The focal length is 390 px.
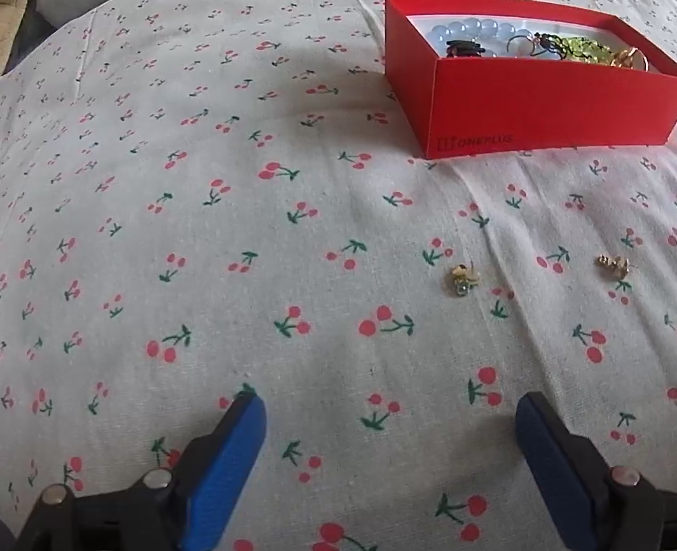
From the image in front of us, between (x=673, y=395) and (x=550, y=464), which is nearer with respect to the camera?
(x=550, y=464)

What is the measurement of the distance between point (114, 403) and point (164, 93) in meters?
0.213

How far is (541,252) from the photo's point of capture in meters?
0.144

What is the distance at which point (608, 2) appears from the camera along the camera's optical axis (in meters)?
0.310

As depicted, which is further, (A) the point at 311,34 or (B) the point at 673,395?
(A) the point at 311,34

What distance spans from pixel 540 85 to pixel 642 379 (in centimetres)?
13.4

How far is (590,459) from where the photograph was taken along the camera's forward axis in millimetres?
67

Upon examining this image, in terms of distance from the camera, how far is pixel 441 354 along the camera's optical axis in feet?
0.403

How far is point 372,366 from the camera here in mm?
123

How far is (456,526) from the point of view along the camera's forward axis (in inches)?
3.49

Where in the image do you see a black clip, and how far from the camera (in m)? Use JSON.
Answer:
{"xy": [464, 49], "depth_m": 0.148}

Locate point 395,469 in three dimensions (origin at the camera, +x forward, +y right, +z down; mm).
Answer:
(102, 15, 56)

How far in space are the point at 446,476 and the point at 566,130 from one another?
177 millimetres

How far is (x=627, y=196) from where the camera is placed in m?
0.155

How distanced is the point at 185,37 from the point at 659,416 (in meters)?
0.419

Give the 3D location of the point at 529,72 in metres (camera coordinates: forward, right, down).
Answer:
(0.141, 0.081, -0.092)

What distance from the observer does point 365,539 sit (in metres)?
0.091

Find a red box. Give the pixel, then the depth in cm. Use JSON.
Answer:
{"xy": [558, 104], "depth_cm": 15.6}

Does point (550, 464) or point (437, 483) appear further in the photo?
point (437, 483)
